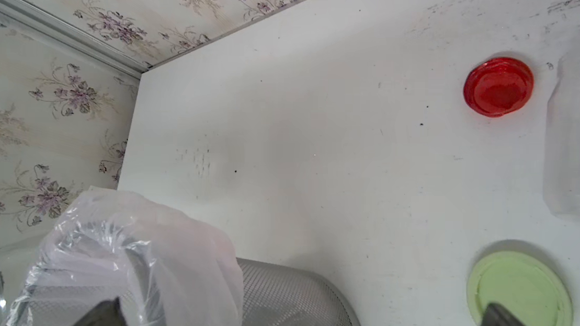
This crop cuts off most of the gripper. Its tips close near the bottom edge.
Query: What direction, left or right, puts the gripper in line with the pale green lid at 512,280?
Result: right
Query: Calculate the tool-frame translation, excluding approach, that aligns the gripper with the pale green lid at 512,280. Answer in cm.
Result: right 19.4 centimetres, down 17.6 centimetres
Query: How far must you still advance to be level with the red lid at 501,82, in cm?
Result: about 29.5 centimetres
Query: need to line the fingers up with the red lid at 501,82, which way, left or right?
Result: right
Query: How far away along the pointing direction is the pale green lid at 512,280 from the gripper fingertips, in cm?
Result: about 16.7 centimetres
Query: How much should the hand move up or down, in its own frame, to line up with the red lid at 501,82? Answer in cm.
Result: down 4.4 centimetres
